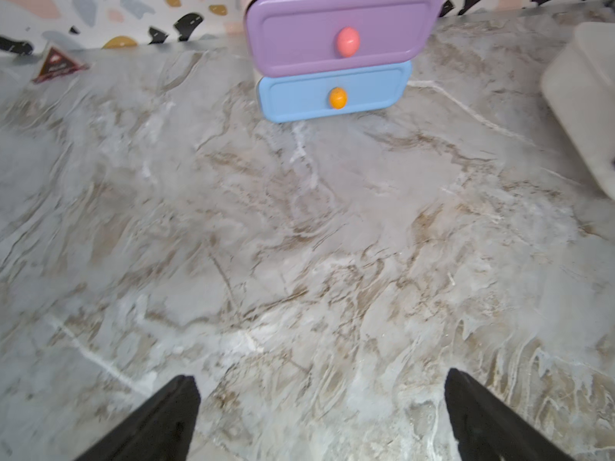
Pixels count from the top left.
Camera distance of the surface at (266, 45) (cm)? Digits only. 25.8
Camera distance of the surface at (560, 211) (cm)? Digits only. 34.7
Camera distance of the surface at (570, 29) (cm)? Digits only. 46.0
Camera distance of the surface at (509, 176) (cm)? Digits only. 36.2
